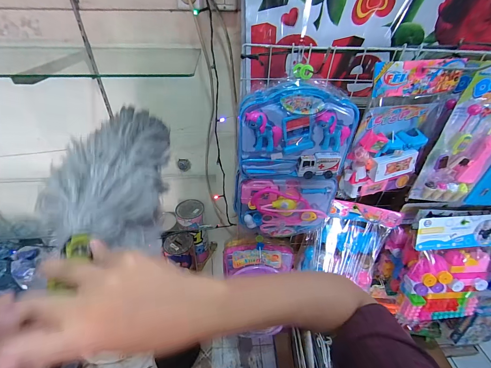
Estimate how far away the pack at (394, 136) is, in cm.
49.1
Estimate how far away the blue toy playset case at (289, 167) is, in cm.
50.9
